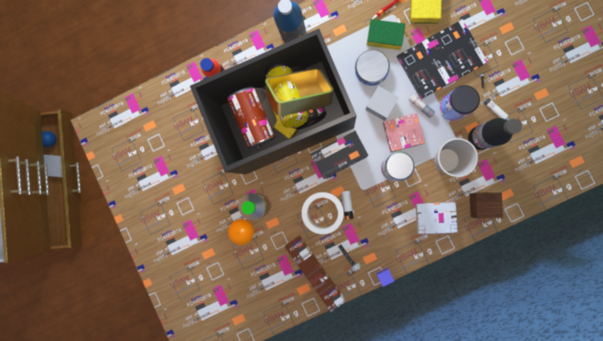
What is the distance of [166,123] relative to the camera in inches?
48.79

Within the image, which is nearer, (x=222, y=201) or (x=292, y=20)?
(x=292, y=20)

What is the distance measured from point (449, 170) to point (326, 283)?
0.408m

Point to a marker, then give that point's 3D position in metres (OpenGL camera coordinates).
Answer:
(495,109), at (0.473, 0.149, -1.152)

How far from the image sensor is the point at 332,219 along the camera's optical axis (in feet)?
3.916

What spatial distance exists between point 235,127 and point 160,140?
0.661ft

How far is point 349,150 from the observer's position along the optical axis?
3.659ft

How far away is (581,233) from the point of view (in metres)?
1.275

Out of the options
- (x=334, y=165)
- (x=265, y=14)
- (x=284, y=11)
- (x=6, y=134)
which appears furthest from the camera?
(x=265, y=14)

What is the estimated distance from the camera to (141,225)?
1.236m

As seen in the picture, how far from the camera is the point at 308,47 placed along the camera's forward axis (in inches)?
41.65

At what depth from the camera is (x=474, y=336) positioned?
965mm

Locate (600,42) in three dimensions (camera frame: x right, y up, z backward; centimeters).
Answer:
(72.7, 31.2, -115.2)

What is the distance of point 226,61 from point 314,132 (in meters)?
0.390

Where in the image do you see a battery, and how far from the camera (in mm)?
(422, 106), 1163 mm

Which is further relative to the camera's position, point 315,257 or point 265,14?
point 265,14

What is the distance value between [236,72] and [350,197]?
0.412 meters

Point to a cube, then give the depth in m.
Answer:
(486, 205), 1.105 m

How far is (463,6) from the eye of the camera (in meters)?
1.183

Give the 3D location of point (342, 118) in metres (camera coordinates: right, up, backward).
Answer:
(0.085, 0.108, -0.980)
